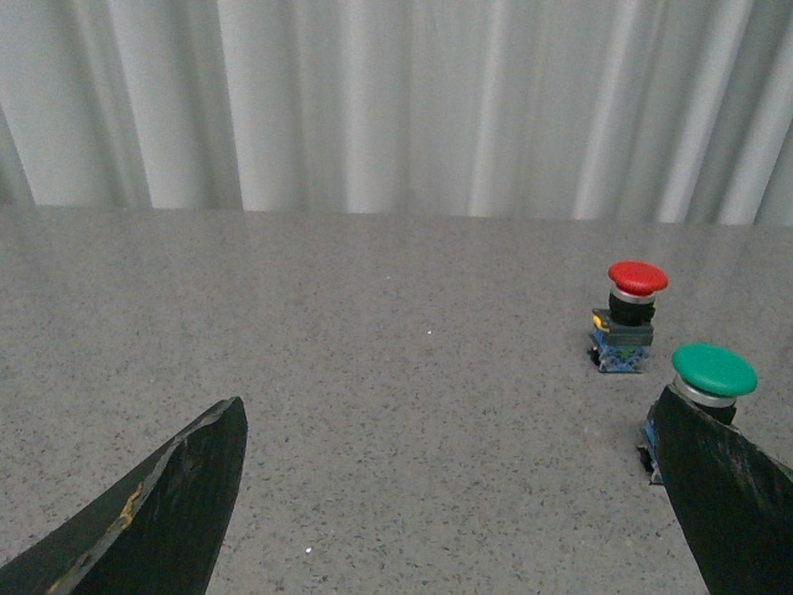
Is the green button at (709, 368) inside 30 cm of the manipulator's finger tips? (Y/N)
Y.

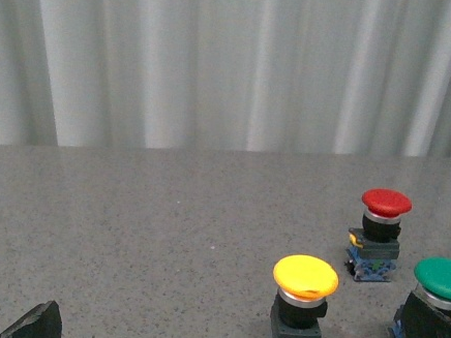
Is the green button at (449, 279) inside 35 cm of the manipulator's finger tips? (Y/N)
Y.

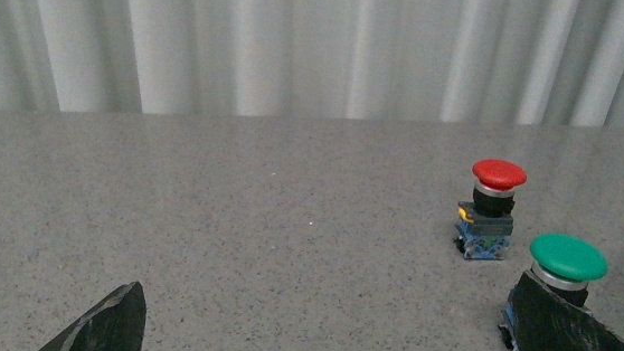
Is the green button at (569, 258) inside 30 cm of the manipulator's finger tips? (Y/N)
Y.

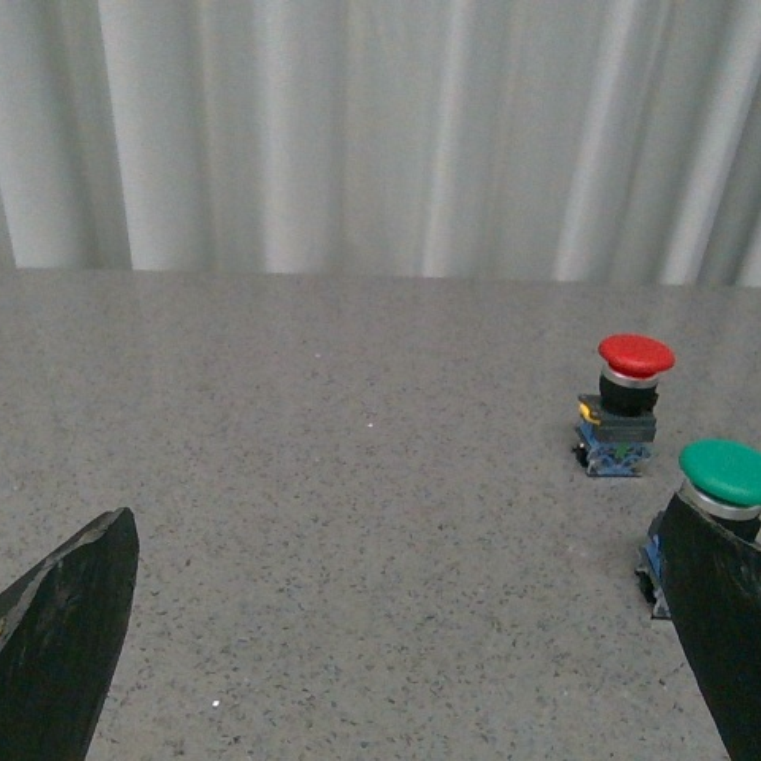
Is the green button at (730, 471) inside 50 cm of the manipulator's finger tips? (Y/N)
Y.

